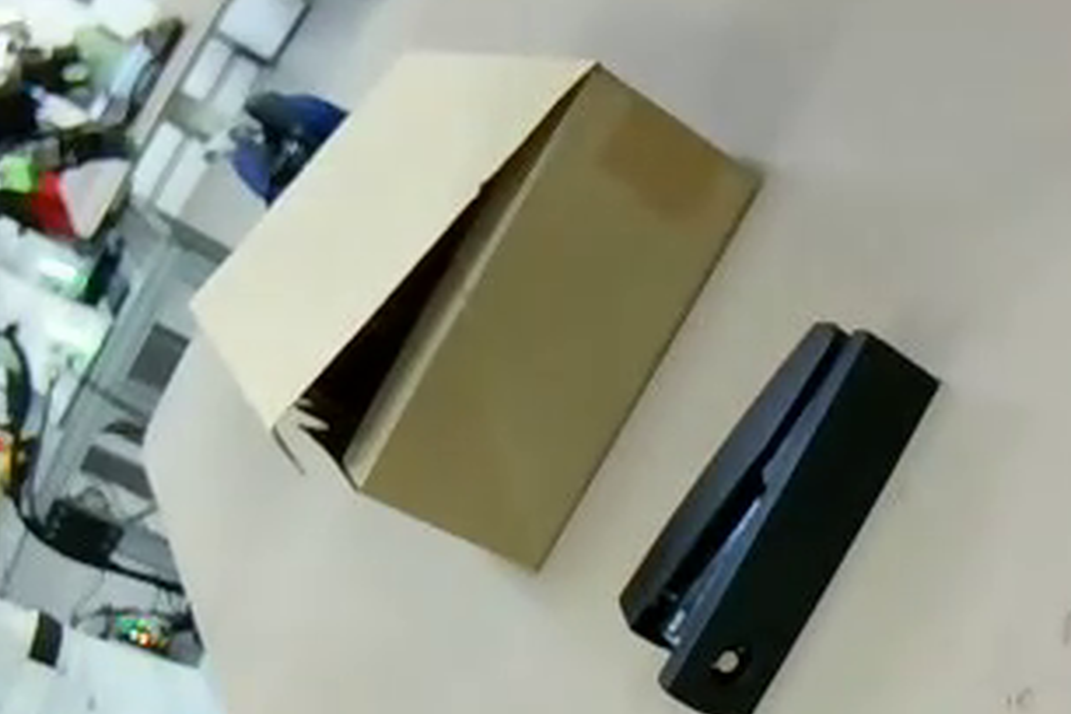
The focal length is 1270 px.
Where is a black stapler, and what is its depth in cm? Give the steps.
Position in the image: (729, 586)
Edge pixels: (666, 688), (876, 337)
Span in the image = sqrt((876 - 666)^2 + (688 - 337)^2) = 409 px
Real span: about 11.9 cm
Depth = focal length * real span / span in the image = 1270 * 11.9 / 409 = 37.0 cm
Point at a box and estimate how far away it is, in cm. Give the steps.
Position in the image: (460, 299)
Edge pixels: (346, 470), (583, 61)
Span in the image = sqrt((583 - 346)^2 + (470 - 61)^2) = 473 px
Real span: about 17.8 cm
Depth = focal length * real span / span in the image = 1270 * 17.8 / 473 = 47.8 cm
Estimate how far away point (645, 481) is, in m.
0.475
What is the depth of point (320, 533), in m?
0.706
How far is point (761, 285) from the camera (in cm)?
47.0
